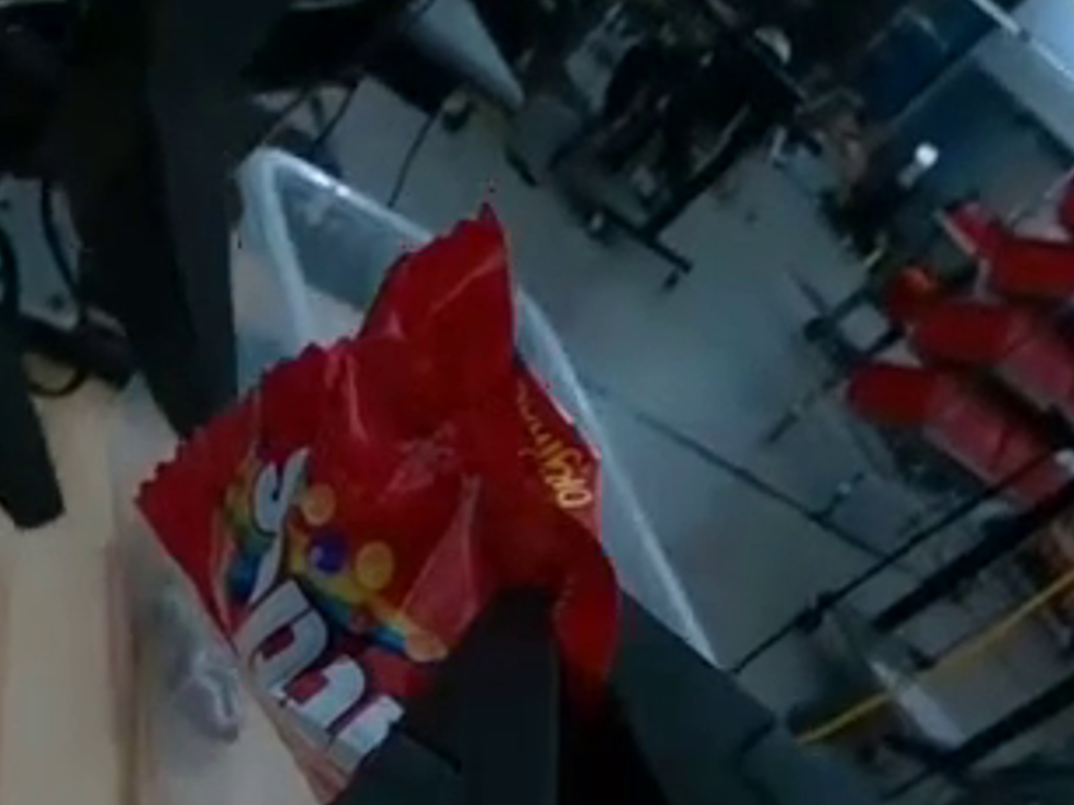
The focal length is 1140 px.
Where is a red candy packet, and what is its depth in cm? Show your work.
Pixel: (379, 495)
Endpoints: (224, 636), (573, 429)
Size in the image = √((573 − 224)² + (636 − 429)²) = 406 px
Physical size ≈ 4.3 cm
Depth = focal length × physical size ÷ size in the image = 1140 × 4.3 ÷ 406 = 12.1 cm
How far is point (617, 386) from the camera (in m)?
3.702
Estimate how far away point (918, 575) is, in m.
4.035
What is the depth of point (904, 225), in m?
4.995
